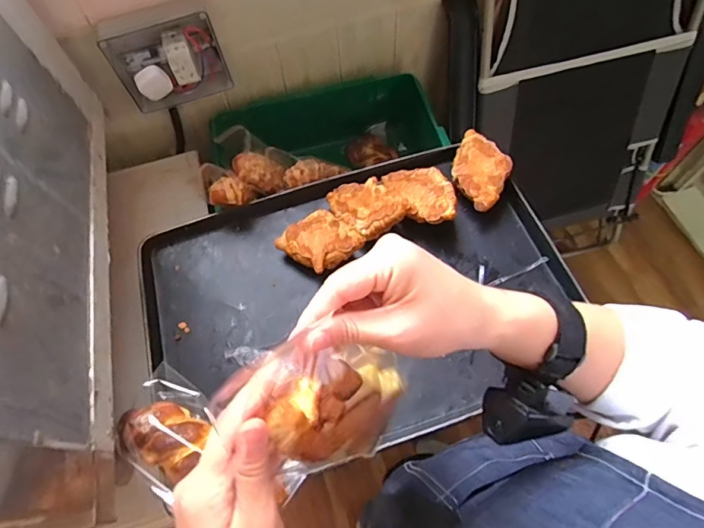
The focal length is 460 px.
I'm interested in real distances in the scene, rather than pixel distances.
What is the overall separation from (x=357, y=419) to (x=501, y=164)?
50.0cm

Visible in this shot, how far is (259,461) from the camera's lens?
259 mm

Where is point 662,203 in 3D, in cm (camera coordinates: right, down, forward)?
(100.9, -20.4, 150.8)

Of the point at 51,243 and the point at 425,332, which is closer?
the point at 425,332

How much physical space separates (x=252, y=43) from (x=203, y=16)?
134 mm

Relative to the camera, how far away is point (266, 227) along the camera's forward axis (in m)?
0.736

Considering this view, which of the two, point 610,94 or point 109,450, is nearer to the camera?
point 109,450

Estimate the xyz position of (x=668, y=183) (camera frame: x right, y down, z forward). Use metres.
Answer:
(1.058, -0.278, 1.549)

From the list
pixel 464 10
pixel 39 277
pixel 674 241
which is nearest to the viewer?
pixel 39 277

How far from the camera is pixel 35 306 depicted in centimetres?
44.2

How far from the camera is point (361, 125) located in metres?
0.938

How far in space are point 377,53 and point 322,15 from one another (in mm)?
145

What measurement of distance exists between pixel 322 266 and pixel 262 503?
0.424m

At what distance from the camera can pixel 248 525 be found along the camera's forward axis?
249 mm

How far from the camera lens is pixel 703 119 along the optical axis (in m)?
1.192

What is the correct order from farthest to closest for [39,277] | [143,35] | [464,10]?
[464,10]
[143,35]
[39,277]

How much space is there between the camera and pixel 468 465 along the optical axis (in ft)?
1.431

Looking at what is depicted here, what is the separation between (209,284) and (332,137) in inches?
16.30

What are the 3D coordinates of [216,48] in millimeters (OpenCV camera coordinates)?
(-223, -354, 714)

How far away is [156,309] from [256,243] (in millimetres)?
178

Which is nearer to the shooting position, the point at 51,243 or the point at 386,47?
the point at 51,243

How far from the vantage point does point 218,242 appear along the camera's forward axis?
0.730 meters

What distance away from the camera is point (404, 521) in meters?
0.417
